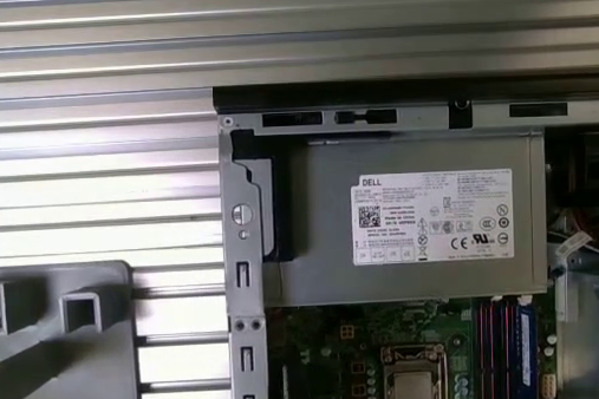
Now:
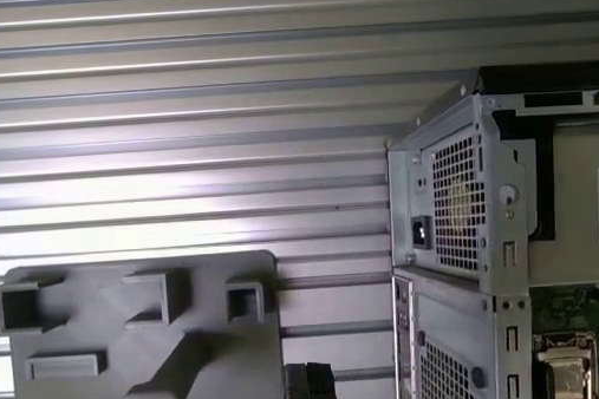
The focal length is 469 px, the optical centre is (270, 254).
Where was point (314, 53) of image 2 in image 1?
[167, 65]
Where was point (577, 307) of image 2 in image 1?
[428, 320]
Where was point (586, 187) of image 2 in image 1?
[339, 206]
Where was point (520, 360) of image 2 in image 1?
[256, 380]
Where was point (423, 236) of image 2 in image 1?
hidden
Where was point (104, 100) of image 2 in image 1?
out of view
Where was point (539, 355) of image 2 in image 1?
[389, 368]
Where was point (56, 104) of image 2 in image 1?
out of view
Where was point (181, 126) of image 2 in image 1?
[36, 137]
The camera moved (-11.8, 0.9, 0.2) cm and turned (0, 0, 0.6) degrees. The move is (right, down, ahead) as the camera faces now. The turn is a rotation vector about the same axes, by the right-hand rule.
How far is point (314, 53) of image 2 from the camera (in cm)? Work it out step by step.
Same point in image 1: (167, 65)
Lens distortion: small
Without the rotation = (167, 65) rotated by (0, 0, -0.6) degrees = (165, 66)
Parallax in x = 165 - 314 = -149 px
Pixels from centre = 165 - 270 = -105 px
Depth = (focal length · move right - pixels from centre · move ahead) / parallax = (469 · (-11.8) - (-105) · 0.2) / (-149) = (-5534.2 - (-21)) / (-149) = -5513.2 / (-149) = 37.0 cm
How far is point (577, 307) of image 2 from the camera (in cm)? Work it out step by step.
Same point in image 1: (428, 320)
Lens distortion: small
Without the rotation = (428, 320) rotated by (0, 0, -0.6) degrees = (429, 318)
Parallax in x = 429 - 577 = -148 px
Pixels from centre = 429 - 270 = 159 px
Depth = (focal length · move right - pixels from centre · move ahead) / parallax = (469 · (-11.8) - 159 · 0.2) / (-148) = (-5534.2 - 31.8) / (-148) = -5566 / (-148) = 37.6 cm
